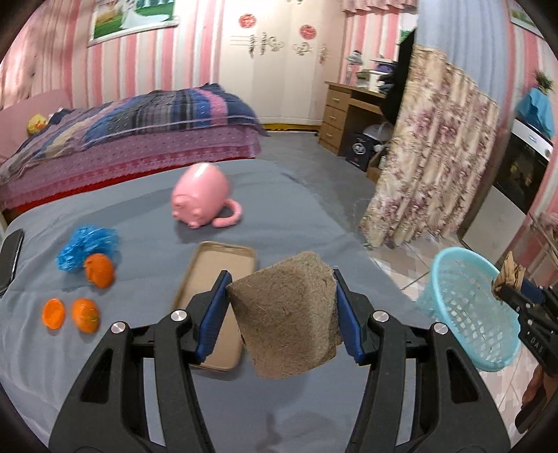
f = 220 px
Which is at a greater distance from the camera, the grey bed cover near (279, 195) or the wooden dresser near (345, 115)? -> the wooden dresser
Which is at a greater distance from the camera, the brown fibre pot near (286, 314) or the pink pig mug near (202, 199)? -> the pink pig mug
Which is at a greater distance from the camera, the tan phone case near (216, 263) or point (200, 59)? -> point (200, 59)
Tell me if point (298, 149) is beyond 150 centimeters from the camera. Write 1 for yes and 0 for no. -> 1
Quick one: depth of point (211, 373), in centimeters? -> roughly 14.9 centimeters
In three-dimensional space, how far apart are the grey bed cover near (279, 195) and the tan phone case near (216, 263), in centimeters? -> roughly 17.8 centimeters
